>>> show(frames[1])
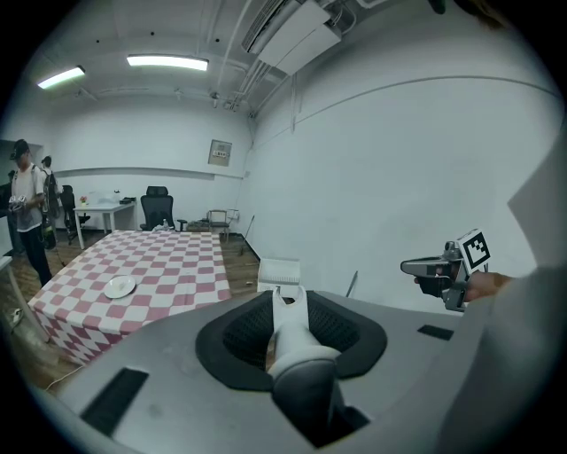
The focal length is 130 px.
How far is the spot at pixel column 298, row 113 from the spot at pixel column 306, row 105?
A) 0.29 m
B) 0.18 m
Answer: B
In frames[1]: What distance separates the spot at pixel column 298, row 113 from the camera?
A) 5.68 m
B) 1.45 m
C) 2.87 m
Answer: B
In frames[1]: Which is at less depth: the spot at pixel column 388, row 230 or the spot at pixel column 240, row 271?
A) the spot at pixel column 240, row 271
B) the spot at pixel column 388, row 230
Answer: B
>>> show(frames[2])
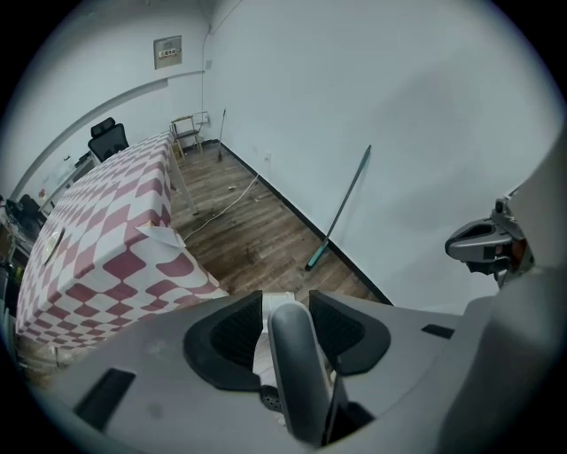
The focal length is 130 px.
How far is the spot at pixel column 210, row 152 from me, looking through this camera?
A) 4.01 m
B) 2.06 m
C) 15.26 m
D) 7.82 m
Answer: B
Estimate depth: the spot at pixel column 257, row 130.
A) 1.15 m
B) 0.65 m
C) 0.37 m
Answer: A
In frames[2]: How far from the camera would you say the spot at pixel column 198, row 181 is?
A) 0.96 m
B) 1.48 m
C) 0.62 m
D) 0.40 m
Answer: B
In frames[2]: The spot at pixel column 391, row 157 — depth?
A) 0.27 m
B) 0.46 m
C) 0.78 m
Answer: B
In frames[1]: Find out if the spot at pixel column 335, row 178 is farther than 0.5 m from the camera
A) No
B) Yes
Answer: B
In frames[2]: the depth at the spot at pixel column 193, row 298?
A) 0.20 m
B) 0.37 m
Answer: B
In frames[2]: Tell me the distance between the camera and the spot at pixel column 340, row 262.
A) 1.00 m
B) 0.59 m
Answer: A
